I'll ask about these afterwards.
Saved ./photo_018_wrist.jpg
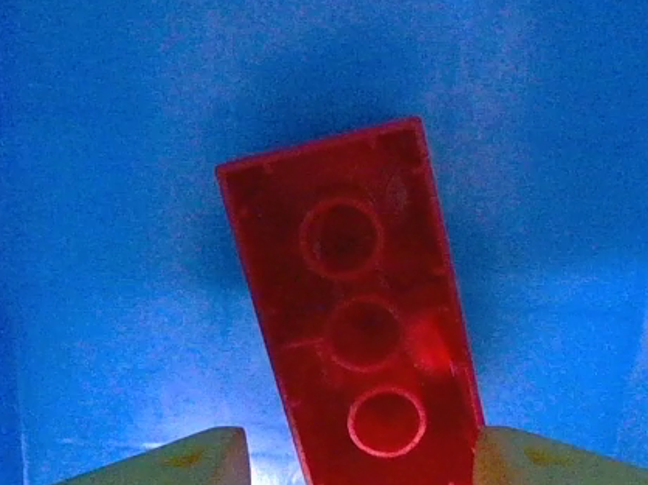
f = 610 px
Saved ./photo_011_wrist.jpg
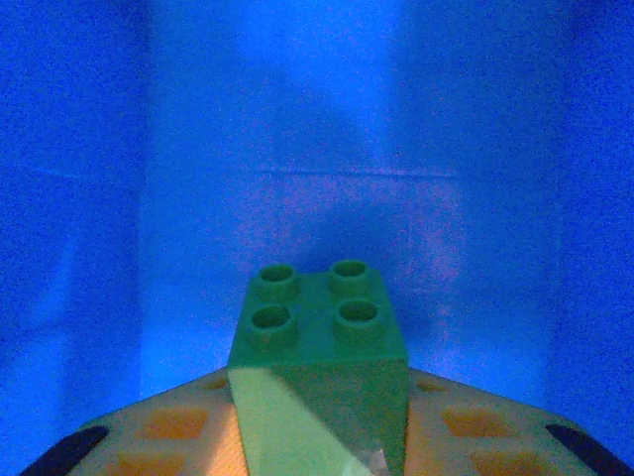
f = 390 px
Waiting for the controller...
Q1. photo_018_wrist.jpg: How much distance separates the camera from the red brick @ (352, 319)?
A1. 3.9 in

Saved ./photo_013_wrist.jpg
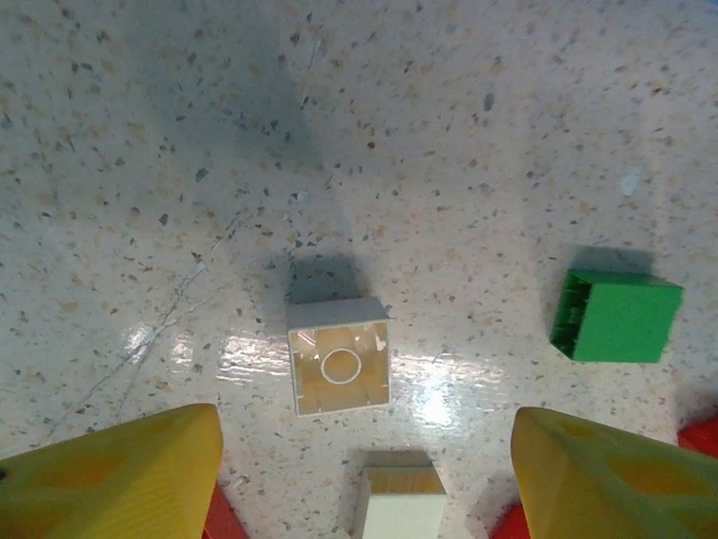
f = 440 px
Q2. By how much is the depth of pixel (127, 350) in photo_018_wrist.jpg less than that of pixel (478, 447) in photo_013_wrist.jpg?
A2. 2.5 in

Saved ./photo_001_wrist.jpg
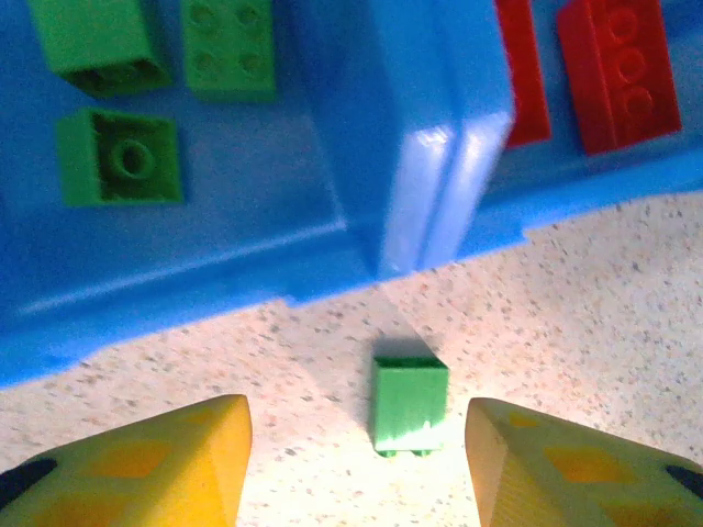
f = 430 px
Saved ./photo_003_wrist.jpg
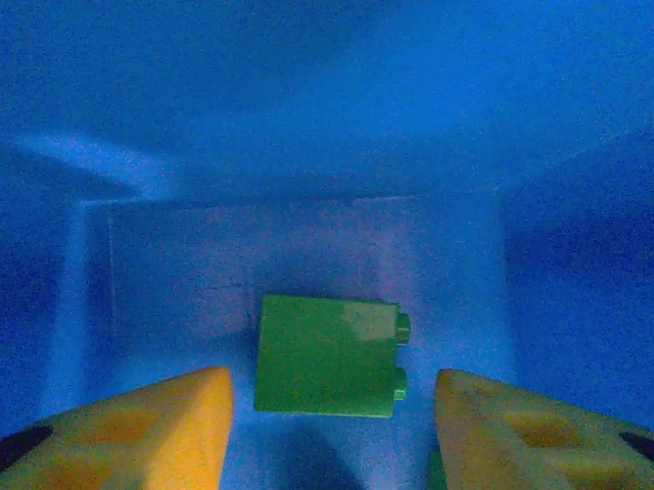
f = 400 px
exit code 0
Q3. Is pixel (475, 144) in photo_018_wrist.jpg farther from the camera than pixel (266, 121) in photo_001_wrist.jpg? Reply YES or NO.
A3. NO

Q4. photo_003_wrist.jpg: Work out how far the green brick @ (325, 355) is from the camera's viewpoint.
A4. 4.3 in

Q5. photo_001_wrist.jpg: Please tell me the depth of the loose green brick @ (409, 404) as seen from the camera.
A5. 7.3 in

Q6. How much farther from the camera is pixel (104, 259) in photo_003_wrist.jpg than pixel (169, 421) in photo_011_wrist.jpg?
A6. 1.9 in

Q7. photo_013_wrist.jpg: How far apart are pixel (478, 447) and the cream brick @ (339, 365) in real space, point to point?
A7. 3.4 in

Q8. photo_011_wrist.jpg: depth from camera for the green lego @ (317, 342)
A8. 2.8 in

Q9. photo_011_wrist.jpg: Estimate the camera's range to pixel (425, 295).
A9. 4.6 in

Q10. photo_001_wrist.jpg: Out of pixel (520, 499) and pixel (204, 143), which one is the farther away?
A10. pixel (204, 143)

